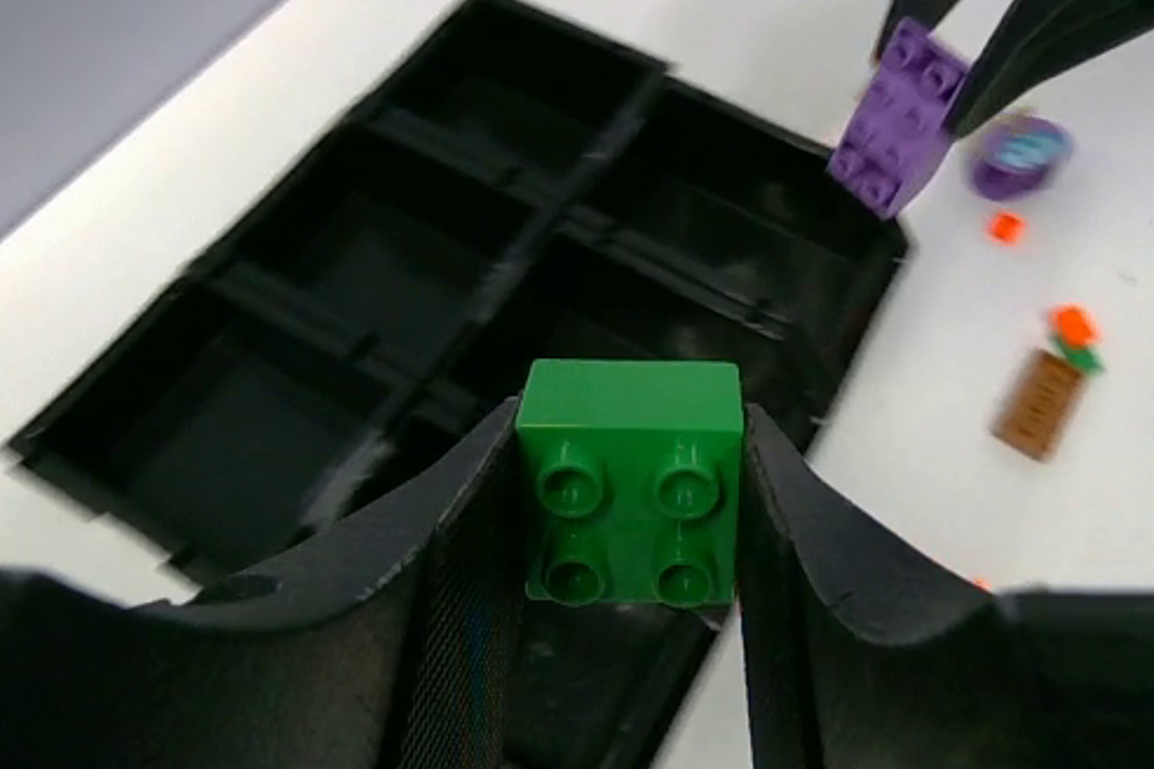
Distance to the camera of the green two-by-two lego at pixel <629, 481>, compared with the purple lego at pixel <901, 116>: closer.
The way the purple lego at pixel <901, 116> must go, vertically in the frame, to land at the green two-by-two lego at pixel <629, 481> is down.
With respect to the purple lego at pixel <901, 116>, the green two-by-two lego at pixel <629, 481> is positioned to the left in the frame.
